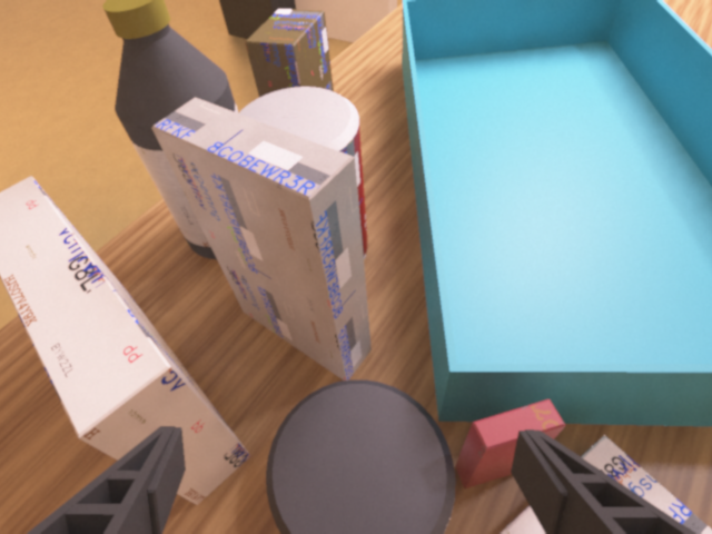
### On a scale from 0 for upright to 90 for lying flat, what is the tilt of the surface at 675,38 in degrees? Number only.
0

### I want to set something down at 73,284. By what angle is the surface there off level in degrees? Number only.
0

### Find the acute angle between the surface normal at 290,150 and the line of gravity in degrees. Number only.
0

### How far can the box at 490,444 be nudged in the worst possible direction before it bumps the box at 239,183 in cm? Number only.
7.1

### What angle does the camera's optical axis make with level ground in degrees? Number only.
52

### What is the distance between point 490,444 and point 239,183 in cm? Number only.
13.7

